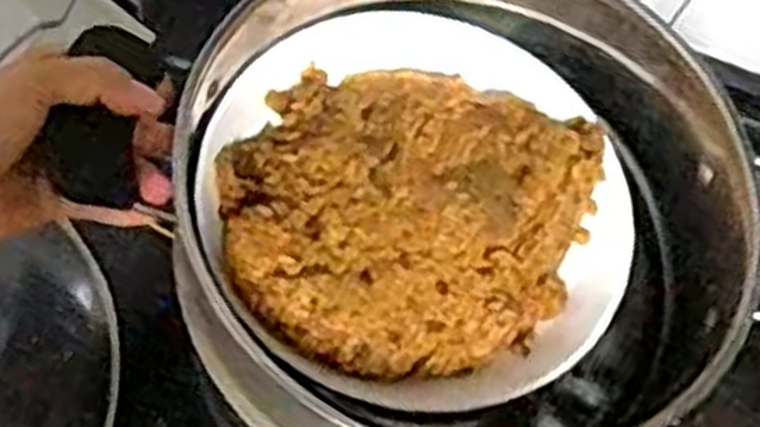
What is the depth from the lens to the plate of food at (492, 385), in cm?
49.3
